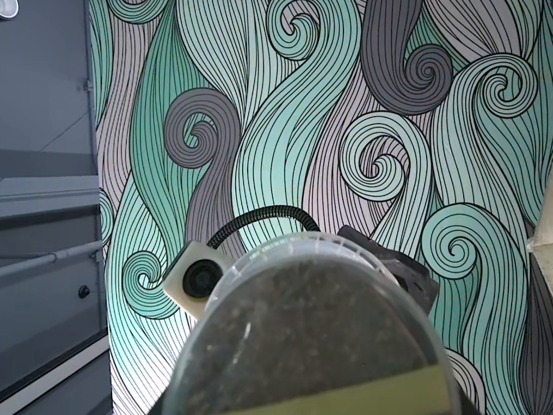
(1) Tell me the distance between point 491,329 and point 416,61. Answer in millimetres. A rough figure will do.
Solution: 519 millimetres.
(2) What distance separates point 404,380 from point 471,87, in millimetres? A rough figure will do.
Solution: 736 millimetres.
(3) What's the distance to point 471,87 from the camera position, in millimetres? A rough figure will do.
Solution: 663 millimetres.
